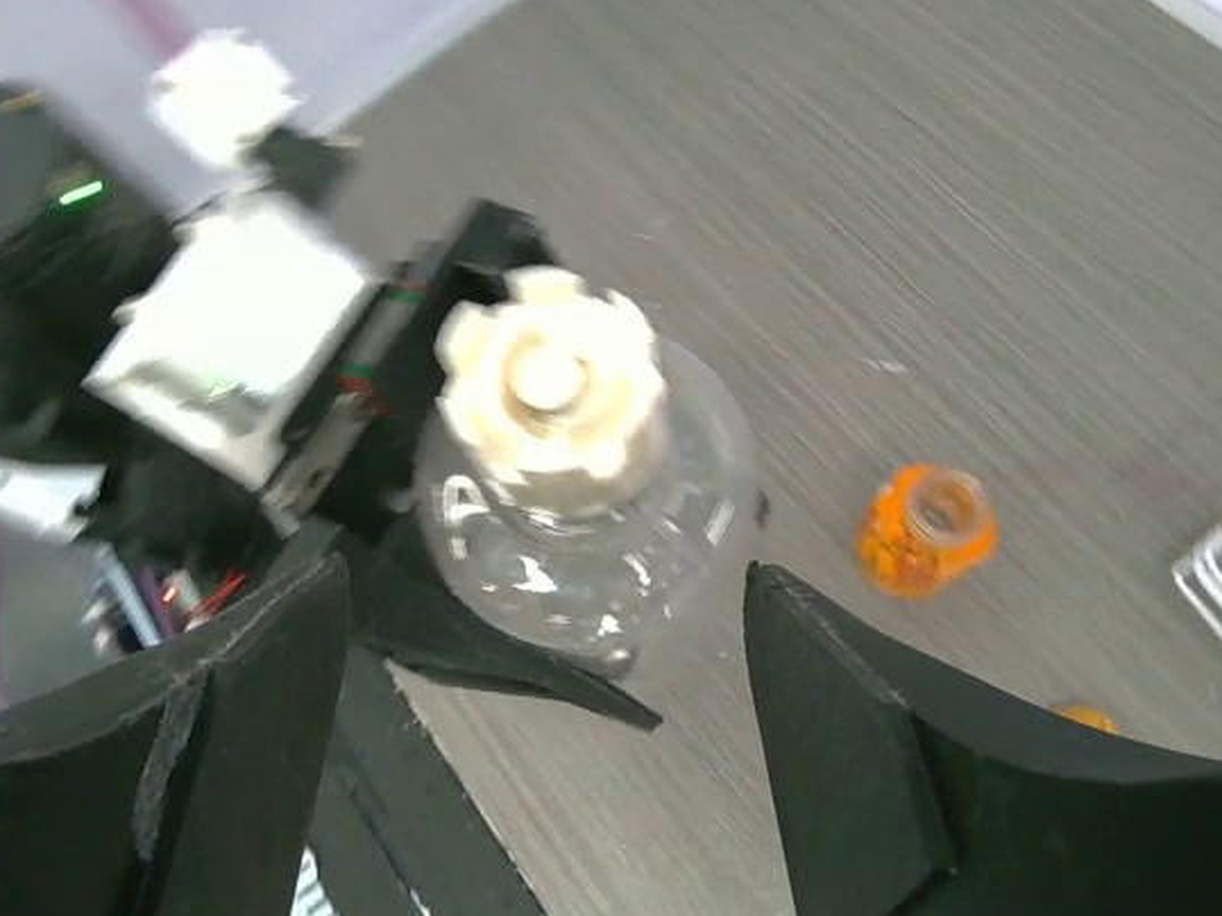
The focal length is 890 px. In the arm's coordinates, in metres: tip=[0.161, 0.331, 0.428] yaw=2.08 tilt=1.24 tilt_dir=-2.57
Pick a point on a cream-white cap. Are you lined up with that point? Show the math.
Cream-white cap: pixel (549, 400)
Going straight down, the gripper lands at: (543, 580)
Offset right in the image ≈ 0.007 m
Offset up in the image ≈ 0.015 m
Image right, in the arm's axes = (cos(yaw), sin(yaw)) = (cos(2.08), sin(2.08)) = (-0.487, 0.873)
Image up, in the arm's axes = (-sin(yaw), cos(yaw)) = (-0.873, -0.487)
Move = offset right × image right + offset up × image up = 0.007 × (-0.487, 0.873) + 0.015 × (-0.873, -0.487) = (-0.017, -0.001) m
Target = tip + move = (0.161, 0.331) + (-0.017, -0.001) = (0.144, 0.330) m
Length of the move = √((-0.017)² + (-0.001)²) = 0.017 m
Lined up (within 0.02 m)? 0.017 < 0.02, so yes
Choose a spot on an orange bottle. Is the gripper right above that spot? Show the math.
Orange bottle: pixel (928, 531)
Going straight down, the gripper lands at: (543, 580)
Offset right in the image ≈ 0.136 m
Offset up in the image ≈ 0.090 m
Image right, in the arm's axes = (cos(yaw), sin(yaw)) = (cos(2.08), sin(2.08)) = (-0.487, 0.873)
Image up, in the arm's axes = (-sin(yaw), cos(yaw)) = (-0.873, -0.487)
Move = offset right × image right + offset up × image up = 0.136 × (-0.487, 0.873) + 0.090 × (-0.873, -0.487) = (-0.145, 0.075) m
Target = tip + move = (0.161, 0.331) + (-0.145, 0.075) = (0.016, 0.406) m
Length of the move = √((-0.145)² + 0.075²) = 0.163 m
Lined up (within 0.02 m)? 0.163 ≥ 0.02, so no
